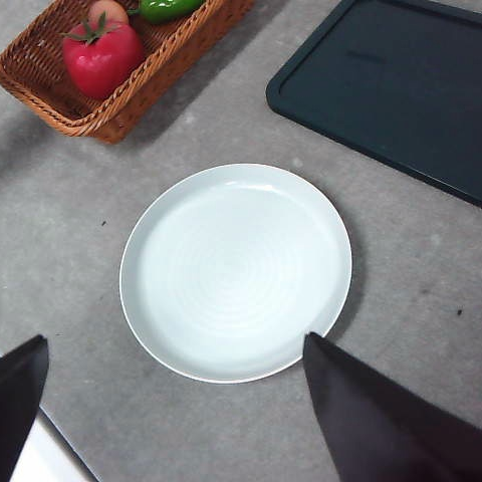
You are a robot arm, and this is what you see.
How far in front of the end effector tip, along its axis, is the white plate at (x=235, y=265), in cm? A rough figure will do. Approximately 23 centimeters
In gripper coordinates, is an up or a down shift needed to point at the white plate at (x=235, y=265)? Down
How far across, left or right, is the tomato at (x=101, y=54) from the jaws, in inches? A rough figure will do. 3 inches to the left
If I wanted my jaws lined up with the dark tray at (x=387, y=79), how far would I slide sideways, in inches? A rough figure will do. 7 inches to the right
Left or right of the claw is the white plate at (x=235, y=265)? Right
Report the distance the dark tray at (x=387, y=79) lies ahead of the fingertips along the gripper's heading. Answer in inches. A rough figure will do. Approximately 12 inches
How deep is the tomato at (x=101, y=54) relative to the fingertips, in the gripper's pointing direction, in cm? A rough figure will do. Approximately 37 centimeters
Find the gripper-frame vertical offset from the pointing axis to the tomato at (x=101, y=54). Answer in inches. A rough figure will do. 3 inches up
